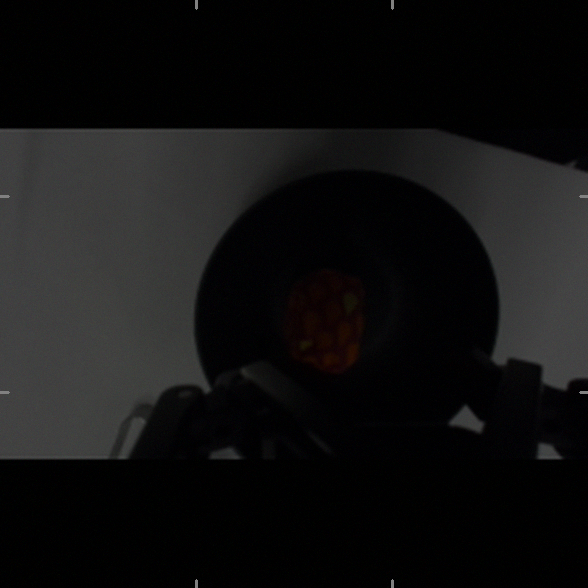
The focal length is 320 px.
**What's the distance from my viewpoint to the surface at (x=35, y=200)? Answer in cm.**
around 21.4 cm

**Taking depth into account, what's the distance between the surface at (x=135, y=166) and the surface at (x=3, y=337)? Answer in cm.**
around 15.8 cm

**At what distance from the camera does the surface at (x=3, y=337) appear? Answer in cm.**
around 23.2 cm

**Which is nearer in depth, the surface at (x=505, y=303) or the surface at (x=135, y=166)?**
the surface at (x=135, y=166)

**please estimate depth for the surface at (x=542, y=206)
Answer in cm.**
around 23.7 cm

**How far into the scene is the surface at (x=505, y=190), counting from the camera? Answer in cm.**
around 23.3 cm

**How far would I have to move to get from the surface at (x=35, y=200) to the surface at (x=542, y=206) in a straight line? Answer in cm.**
around 36.0 cm

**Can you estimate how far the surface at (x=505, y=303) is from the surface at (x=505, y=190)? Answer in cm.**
around 8.6 cm

